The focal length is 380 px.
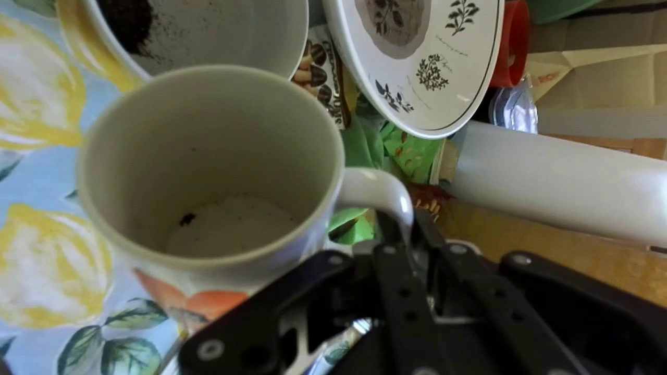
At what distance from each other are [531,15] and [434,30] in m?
0.235

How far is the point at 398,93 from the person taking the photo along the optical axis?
0.450 metres

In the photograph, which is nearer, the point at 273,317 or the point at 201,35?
the point at 273,317

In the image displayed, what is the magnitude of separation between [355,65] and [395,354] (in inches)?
11.12

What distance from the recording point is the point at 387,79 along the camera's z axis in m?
0.441

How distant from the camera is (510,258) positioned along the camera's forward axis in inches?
4.70

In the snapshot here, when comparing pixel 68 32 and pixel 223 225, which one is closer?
pixel 223 225

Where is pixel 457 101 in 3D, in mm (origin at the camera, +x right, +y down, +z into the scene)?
(154, -109, 480)

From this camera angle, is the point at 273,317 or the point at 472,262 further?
the point at 472,262

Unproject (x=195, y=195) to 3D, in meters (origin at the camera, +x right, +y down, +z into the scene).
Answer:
(-0.067, 0.004, 0.184)

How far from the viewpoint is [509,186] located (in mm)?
527

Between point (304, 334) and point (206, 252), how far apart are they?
92 mm

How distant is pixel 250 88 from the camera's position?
148 mm

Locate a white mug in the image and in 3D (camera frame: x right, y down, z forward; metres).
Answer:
(208, 138), at (-0.054, -0.021, 0.164)

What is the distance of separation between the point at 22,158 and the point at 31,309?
9.4 centimetres

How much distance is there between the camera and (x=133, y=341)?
0.284 metres

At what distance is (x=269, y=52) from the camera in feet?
0.939

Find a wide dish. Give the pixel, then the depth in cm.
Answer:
(464, 86), 49.4 cm

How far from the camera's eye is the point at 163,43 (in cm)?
26.3
